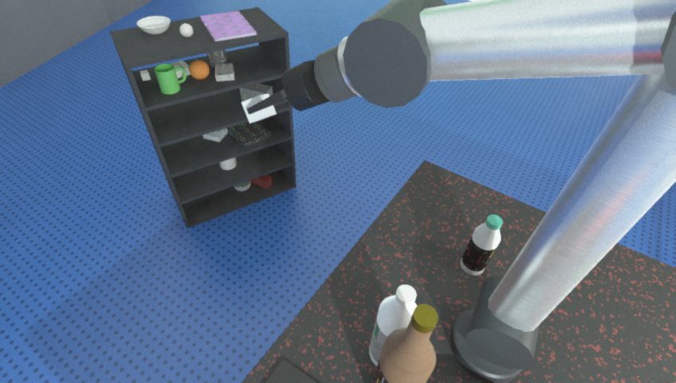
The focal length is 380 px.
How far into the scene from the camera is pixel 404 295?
56.8cm

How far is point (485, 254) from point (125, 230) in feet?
5.542

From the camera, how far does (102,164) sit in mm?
2149

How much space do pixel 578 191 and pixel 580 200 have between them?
0.011m

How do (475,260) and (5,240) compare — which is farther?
(5,240)

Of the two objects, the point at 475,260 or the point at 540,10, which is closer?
the point at 540,10

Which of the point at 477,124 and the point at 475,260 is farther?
the point at 477,124

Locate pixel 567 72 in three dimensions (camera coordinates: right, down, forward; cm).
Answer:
(21.8, -11.3, 35.9)

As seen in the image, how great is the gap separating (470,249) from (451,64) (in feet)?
1.691

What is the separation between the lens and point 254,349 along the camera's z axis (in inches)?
57.15

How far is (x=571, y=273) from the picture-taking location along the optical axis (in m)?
0.482

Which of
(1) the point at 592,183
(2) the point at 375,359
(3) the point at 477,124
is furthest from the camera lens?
(3) the point at 477,124

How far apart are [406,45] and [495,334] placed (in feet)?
1.543

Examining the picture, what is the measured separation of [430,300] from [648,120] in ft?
1.836

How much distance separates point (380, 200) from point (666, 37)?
5.752ft

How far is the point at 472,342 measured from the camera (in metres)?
0.651

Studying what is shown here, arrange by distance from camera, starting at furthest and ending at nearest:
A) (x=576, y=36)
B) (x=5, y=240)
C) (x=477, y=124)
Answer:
(x=477, y=124)
(x=5, y=240)
(x=576, y=36)

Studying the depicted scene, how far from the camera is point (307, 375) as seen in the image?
0.682 m

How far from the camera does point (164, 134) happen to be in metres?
1.535

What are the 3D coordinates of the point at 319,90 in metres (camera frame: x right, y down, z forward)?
(-0.026, -0.139, 0.519)

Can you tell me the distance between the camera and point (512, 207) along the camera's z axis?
1013 millimetres

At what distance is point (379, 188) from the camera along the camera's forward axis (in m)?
2.103

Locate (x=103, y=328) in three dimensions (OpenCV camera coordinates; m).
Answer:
(-0.924, 0.538, 1.485)
